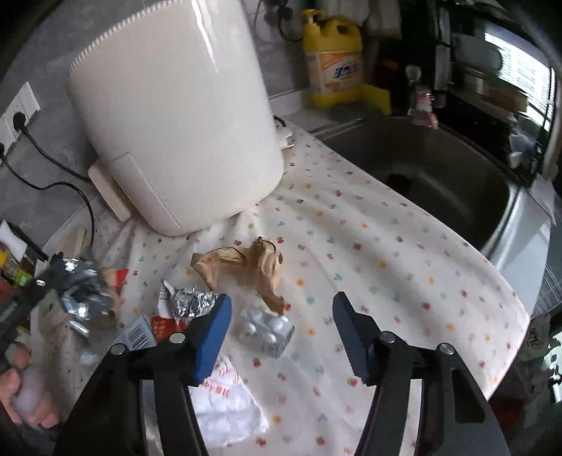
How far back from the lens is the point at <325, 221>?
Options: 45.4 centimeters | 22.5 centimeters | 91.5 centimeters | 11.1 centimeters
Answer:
22.5 centimeters
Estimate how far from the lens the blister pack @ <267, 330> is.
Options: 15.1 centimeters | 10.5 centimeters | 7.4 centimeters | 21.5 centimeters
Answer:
15.1 centimeters
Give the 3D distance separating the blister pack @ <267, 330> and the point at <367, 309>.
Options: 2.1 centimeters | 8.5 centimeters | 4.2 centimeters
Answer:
8.5 centimeters
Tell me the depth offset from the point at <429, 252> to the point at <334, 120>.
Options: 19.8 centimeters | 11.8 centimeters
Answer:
19.8 centimeters
